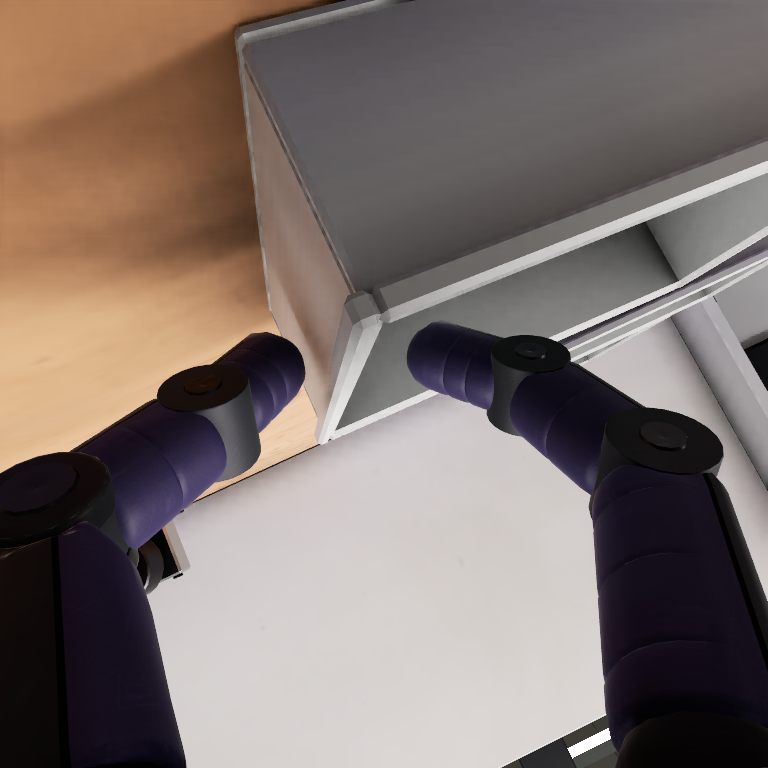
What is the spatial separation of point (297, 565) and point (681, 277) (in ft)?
1.827

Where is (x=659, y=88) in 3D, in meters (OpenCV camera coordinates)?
(0.045, -0.048, 0.094)

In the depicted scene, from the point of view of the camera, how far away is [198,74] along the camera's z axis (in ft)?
0.297

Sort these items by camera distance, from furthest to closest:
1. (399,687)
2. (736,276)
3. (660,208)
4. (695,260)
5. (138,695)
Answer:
(399,687), (736,276), (695,260), (660,208), (138,695)

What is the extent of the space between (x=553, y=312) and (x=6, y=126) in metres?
0.171

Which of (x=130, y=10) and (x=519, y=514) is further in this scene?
(x=519, y=514)

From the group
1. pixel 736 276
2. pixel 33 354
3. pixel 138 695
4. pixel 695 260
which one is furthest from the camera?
pixel 736 276

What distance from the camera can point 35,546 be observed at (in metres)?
0.074

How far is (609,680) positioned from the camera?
0.065 m

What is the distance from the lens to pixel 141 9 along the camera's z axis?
0.250 feet

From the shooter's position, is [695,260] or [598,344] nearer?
[695,260]

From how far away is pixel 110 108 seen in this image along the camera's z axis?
3.51 inches

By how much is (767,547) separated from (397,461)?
0.438 m

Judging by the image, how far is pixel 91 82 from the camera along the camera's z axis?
3.28 inches

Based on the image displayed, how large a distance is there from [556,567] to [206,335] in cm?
57.9

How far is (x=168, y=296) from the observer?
0.157 m

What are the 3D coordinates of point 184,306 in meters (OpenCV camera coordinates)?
(-0.058, -0.023, 0.168)

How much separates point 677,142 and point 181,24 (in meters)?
0.077

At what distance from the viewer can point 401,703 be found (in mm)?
641

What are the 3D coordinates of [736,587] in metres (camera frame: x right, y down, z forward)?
(0.041, 0.024, 0.067)

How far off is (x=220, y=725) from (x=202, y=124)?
70.5 centimetres

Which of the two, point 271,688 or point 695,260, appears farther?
point 271,688

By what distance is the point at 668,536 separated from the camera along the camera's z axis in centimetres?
7.3
